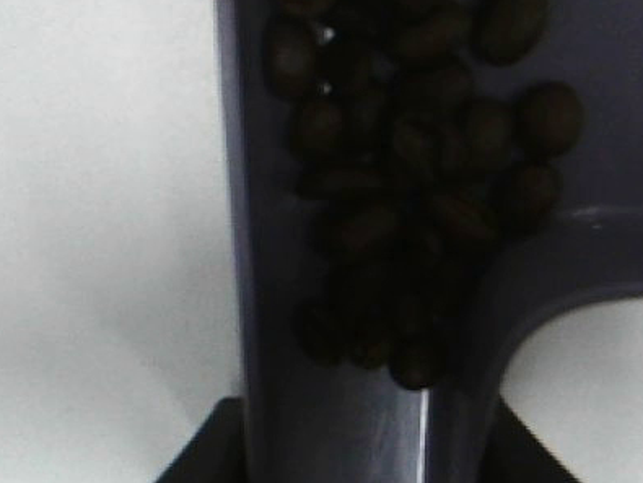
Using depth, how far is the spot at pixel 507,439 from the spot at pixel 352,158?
It comes to 0.043 m.
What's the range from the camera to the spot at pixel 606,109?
About 0.112 m.
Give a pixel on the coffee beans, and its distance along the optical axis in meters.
412,132, 0.107 m
